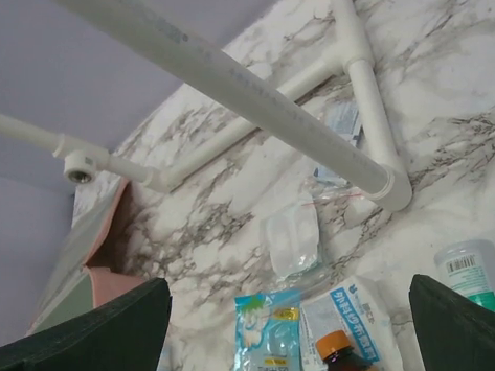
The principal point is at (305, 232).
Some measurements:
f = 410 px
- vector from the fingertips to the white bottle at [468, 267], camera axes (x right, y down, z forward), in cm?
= (12.2, 0.5, 14.3)
